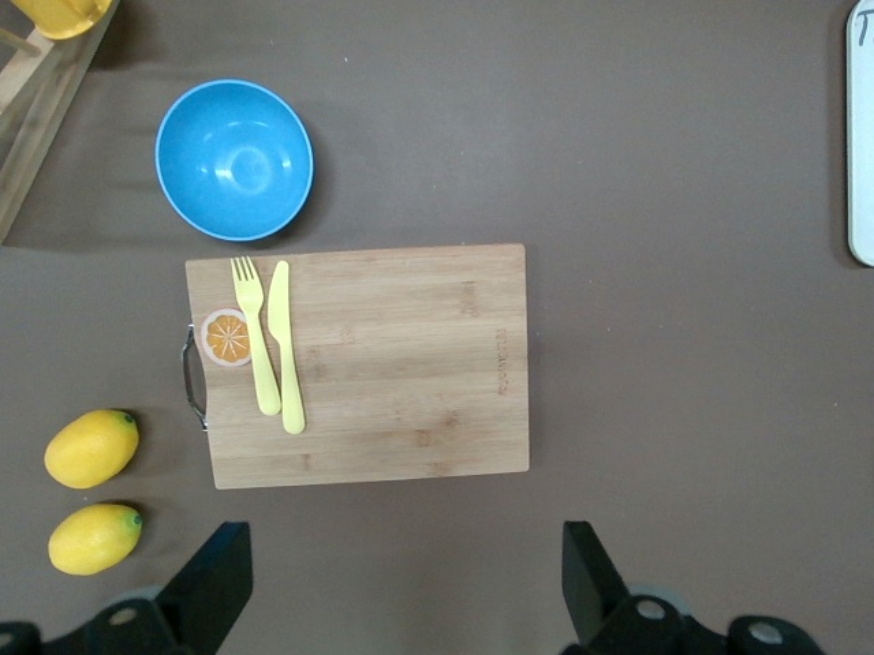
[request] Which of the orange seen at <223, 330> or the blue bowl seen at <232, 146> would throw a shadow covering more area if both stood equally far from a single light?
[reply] the blue bowl
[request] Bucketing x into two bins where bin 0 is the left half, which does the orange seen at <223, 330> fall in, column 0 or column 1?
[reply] column 0
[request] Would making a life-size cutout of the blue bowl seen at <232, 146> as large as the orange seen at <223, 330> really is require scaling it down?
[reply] yes
